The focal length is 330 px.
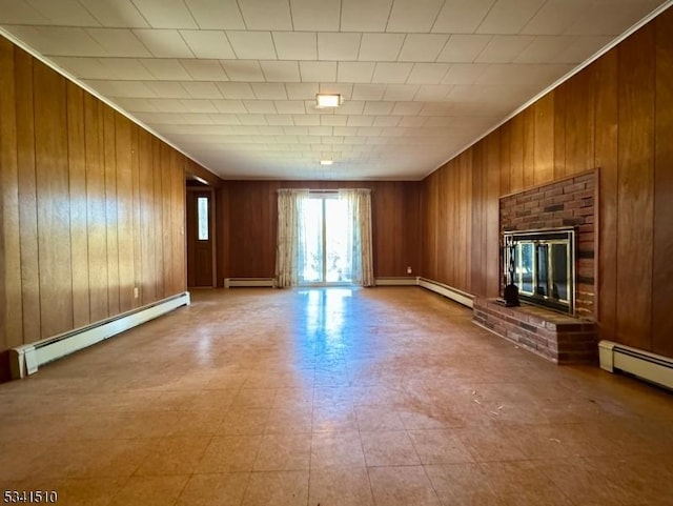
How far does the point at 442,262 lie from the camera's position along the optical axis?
654 centimetres

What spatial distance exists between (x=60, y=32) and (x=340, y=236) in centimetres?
608

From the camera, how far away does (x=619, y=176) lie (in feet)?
8.14

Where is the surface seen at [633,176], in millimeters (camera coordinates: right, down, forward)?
(2157, -557, 2367)

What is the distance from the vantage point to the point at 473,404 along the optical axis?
79.2 inches

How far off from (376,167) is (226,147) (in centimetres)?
297

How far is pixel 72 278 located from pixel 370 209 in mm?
5995

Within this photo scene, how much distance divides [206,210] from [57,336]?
17.2ft

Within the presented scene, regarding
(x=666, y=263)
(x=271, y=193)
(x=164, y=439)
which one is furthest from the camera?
(x=271, y=193)

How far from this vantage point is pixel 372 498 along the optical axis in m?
1.27

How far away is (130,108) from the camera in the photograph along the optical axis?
12.3 feet

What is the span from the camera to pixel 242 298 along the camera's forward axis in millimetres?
6266

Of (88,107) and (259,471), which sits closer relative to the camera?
(259,471)

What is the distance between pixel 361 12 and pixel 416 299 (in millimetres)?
4792

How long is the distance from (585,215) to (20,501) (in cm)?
397

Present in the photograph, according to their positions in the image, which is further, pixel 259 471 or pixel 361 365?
pixel 361 365

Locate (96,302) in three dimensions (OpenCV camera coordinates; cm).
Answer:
(-248, 51, 336)

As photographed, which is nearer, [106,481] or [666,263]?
[106,481]

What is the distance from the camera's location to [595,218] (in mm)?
2715

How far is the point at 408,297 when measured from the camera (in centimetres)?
632

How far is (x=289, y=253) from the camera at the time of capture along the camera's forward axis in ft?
25.5

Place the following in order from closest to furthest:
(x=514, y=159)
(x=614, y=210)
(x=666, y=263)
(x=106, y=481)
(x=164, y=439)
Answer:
1. (x=106, y=481)
2. (x=164, y=439)
3. (x=666, y=263)
4. (x=614, y=210)
5. (x=514, y=159)

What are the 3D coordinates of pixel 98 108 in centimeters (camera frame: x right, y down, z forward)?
(-251, -152, 344)
